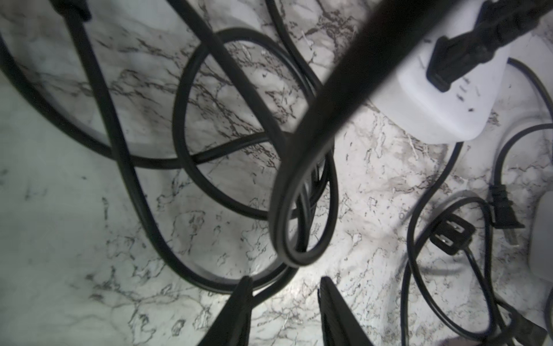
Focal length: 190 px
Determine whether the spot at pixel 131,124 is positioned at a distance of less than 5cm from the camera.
no

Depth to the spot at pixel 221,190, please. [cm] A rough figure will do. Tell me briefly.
The camera sees the spot at pixel 221,190 at a depth of 11cm.

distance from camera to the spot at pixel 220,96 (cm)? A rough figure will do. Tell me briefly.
The camera is separated from the spot at pixel 220,96 by 11cm.

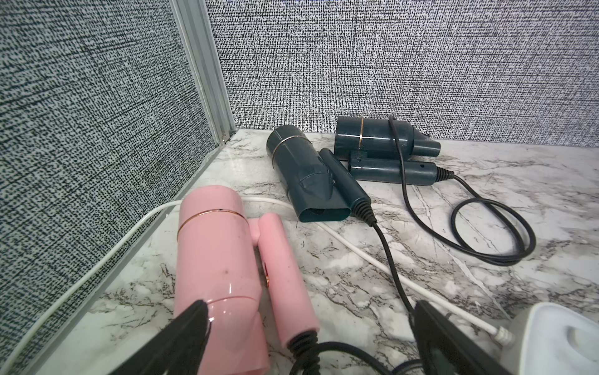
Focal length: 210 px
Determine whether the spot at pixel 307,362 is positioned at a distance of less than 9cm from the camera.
no

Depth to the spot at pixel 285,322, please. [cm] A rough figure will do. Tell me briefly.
The camera sees the spot at pixel 285,322 at a depth of 16cm.

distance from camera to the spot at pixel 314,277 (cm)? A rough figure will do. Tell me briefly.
The camera is separated from the spot at pixel 314,277 by 21cm.

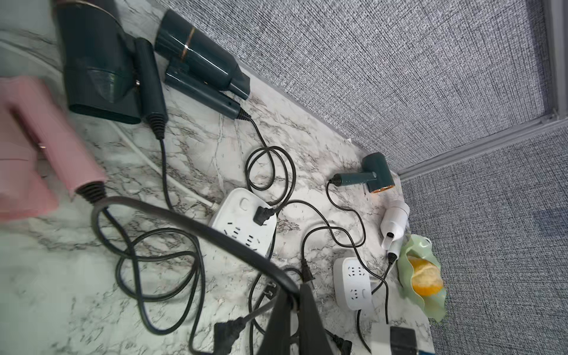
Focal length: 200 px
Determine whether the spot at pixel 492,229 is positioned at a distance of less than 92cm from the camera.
yes

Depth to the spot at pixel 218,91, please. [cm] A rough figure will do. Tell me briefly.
The camera sees the spot at pixel 218,91 at a depth of 35cm.

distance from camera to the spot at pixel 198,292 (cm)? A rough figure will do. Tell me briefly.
The camera is separated from the spot at pixel 198,292 by 27cm.

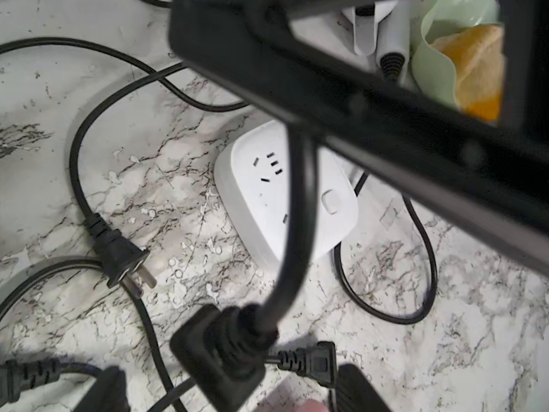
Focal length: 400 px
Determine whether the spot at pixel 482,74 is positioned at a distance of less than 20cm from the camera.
no

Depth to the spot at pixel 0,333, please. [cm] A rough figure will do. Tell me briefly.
The camera sees the spot at pixel 0,333 at a depth of 19cm.

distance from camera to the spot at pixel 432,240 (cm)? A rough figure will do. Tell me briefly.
The camera is separated from the spot at pixel 432,240 by 40cm.

